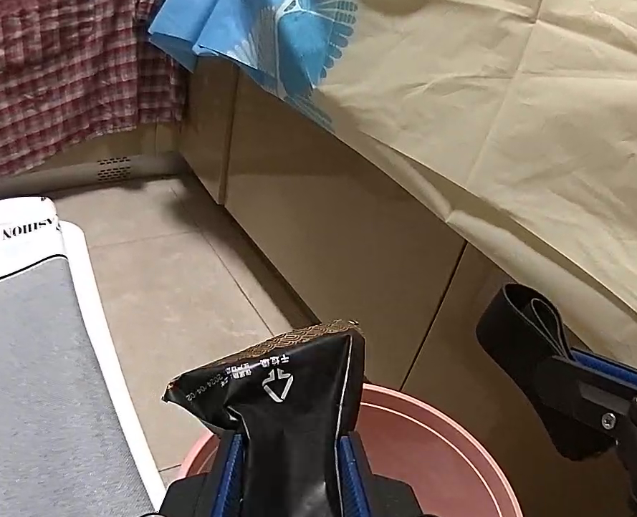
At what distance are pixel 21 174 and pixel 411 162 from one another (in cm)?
106.5

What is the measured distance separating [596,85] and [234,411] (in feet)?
0.983

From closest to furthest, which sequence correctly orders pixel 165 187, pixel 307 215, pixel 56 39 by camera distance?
1. pixel 307 215
2. pixel 56 39
3. pixel 165 187

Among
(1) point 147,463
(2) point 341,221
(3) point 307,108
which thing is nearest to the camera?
(1) point 147,463

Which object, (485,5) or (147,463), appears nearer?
(147,463)

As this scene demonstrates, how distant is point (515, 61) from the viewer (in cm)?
29.6

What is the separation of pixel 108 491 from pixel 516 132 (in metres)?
0.353

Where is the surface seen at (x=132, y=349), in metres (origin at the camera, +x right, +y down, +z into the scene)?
(-0.321, 0.149, 0.701)

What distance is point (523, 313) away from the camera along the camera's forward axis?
0.527 feet

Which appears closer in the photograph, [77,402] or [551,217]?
[77,402]

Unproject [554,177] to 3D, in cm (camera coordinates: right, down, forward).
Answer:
(16.4, -6.2, 27.5)

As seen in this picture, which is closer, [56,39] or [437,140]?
[437,140]

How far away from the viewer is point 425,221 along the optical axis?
46.6 cm

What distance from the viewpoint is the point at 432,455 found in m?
0.338

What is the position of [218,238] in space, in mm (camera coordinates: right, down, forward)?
(-237, -50, 1035)

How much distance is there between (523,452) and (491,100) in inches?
12.82

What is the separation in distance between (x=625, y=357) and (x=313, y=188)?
49.5 centimetres

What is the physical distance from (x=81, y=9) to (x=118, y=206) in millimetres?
548

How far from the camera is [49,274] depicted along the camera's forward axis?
32.1 cm

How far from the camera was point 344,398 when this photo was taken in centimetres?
12.9

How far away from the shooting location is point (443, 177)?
358 mm

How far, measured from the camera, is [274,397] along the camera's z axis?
0.125 meters

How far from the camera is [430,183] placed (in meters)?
0.372
